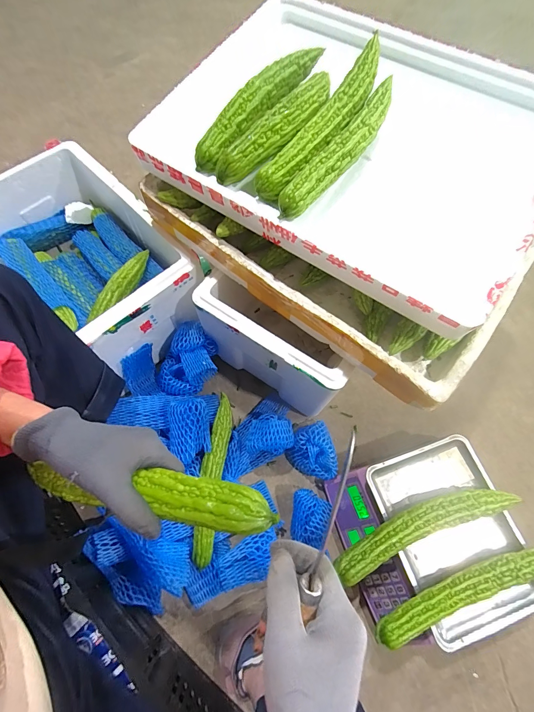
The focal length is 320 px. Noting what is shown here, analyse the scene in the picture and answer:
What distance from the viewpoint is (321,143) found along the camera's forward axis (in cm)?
44.7

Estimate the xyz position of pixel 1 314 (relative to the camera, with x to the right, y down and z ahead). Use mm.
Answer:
(-274, -42, 327)

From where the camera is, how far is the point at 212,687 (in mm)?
519

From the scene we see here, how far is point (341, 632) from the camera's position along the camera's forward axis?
8.00 inches

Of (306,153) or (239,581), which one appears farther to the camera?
(239,581)

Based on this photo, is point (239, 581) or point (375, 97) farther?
point (239, 581)

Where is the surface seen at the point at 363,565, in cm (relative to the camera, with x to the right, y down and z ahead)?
(14.2, 30.8, 46.6)

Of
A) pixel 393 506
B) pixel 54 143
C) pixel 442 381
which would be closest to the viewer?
pixel 442 381

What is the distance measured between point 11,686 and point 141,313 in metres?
0.44

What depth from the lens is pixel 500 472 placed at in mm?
654

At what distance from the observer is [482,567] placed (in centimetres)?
48.5

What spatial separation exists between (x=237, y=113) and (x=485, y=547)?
76.9 cm

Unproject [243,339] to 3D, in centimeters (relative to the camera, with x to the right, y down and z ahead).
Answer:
(-4.0, -2.7, 53.6)

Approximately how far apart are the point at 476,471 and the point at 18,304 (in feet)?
2.38

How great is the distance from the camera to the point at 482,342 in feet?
1.48

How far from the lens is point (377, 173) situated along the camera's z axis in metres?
0.49

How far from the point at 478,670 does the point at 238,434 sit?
1.865 ft

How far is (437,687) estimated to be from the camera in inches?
20.81

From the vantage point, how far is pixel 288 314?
0.49 metres

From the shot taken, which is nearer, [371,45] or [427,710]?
[371,45]

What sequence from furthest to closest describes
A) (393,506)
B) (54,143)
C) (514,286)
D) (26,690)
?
(54,143)
(393,506)
(514,286)
(26,690)

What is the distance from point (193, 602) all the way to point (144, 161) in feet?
2.40

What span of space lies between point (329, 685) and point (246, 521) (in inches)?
4.12
